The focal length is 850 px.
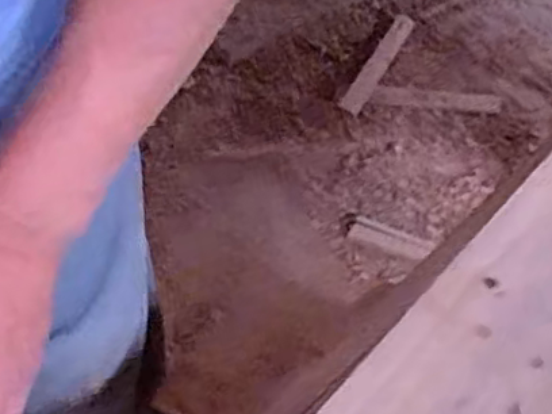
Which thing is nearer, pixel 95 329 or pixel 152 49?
pixel 152 49

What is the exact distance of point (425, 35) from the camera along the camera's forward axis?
206.8 cm

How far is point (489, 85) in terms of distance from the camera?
1910 mm

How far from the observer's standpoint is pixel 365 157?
1680mm

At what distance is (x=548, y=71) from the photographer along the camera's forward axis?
6.491 ft

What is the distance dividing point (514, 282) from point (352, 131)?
3.935ft

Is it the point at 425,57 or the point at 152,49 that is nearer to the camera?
the point at 152,49

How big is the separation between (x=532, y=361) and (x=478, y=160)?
1.202 meters

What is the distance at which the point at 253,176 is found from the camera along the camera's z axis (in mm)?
1685

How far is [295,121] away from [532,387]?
1.308 metres

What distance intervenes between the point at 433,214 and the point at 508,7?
0.898 m

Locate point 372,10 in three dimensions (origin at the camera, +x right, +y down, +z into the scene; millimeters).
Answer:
(241, -491, 2085)

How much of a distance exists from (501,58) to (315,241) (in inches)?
30.88

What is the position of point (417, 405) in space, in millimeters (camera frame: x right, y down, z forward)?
(85, 118, 517)

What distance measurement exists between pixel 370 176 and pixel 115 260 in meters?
1.076

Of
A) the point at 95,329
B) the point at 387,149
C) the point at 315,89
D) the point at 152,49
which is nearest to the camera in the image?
the point at 152,49

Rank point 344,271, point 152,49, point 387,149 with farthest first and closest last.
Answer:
point 387,149 > point 344,271 > point 152,49

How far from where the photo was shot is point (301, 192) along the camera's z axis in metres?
1.656

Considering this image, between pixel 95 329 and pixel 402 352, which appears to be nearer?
pixel 402 352

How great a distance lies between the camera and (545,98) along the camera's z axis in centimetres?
187.3

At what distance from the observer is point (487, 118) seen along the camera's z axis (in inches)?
71.06

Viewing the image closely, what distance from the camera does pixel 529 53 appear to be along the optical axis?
2044 mm

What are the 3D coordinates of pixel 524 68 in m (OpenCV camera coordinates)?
(0.600, -0.334, 2.006)
